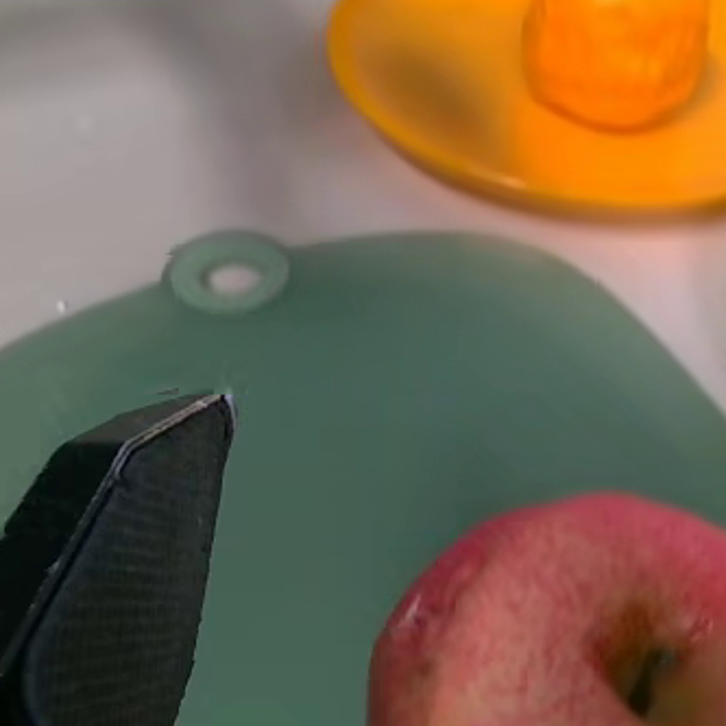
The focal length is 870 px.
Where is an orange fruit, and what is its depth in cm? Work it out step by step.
Location: (615, 33)
Endpoints: (524, 27), (706, 38)
Apparent size = sqrt((706 - 524)**2 + (38 - 27)**2) = 182 px
True size ~ 6.8 cm
Distance from the camera = focal length * true size / apparent size = 870 * 6.8 / 182 = 32.5 cm
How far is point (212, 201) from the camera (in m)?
0.28
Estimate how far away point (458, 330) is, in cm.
24.5
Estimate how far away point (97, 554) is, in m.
0.07
